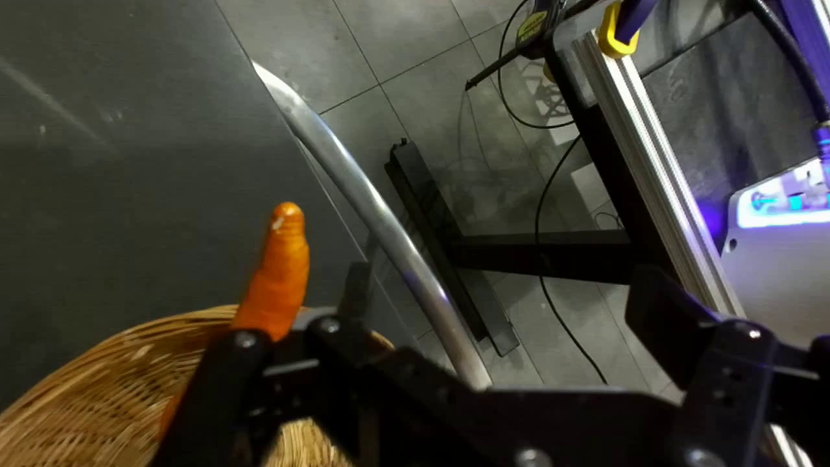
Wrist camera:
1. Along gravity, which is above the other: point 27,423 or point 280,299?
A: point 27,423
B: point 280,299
B: point 280,299
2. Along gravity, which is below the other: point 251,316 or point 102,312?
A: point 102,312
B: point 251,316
A: point 102,312
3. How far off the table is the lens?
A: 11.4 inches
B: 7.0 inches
A: 11.4 inches
